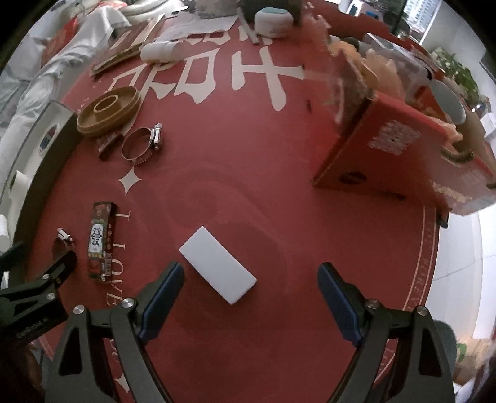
The physical width of the white block comes out to 2.3 centimeters.
The depth of the white block is 11.4 centimeters.
